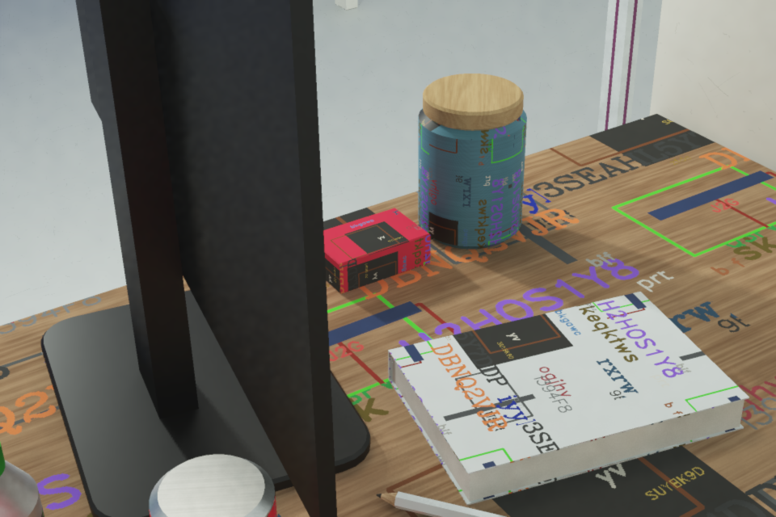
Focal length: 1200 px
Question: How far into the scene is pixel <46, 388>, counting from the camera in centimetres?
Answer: 78.6

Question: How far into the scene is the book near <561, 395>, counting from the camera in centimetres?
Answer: 73.3

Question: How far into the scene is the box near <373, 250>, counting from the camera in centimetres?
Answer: 87.9

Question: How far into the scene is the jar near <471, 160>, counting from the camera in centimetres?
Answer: 88.2

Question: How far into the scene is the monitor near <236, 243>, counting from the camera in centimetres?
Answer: 55.2

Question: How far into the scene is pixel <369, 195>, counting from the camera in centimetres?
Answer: 277.4

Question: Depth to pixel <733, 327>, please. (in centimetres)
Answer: 83.5

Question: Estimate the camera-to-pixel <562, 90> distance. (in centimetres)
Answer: 326.7

